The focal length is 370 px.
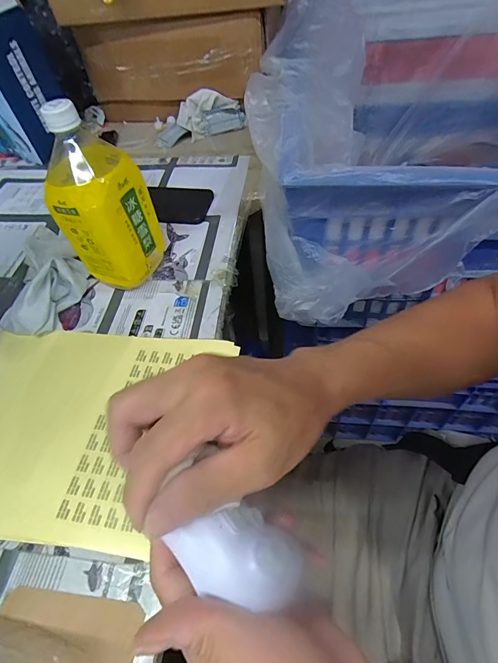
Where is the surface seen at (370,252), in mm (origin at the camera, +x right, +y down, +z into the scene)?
(165, -108, 501)

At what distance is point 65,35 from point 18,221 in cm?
38.8

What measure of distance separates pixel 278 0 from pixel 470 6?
0.64 metres

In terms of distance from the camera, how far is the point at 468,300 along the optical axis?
31.6cm

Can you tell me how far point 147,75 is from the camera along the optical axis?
0.68m

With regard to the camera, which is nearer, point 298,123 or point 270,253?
point 270,253

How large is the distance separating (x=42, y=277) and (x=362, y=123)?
98.1cm

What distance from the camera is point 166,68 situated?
2.175 ft

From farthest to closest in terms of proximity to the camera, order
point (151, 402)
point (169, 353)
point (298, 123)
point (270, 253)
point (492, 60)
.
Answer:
1. point (492, 60)
2. point (298, 123)
3. point (270, 253)
4. point (169, 353)
5. point (151, 402)

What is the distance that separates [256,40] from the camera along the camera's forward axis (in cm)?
62.1

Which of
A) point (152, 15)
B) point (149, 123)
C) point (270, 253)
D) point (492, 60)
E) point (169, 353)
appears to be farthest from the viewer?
point (492, 60)

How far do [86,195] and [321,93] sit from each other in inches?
18.12

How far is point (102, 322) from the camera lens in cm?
44.7

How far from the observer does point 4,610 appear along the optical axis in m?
0.28

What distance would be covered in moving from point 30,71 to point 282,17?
0.42 m

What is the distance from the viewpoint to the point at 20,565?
298 mm

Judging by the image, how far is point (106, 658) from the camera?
26.2 cm

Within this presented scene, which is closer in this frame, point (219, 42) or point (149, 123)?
point (219, 42)

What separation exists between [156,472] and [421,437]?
41.3 centimetres

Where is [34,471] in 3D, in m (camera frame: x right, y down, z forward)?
(-0.197, 0.129, 0.338)

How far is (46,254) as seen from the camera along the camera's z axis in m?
0.48

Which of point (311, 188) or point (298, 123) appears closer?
point (311, 188)

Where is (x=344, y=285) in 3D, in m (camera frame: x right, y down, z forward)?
(0.116, -0.056, 0.448)
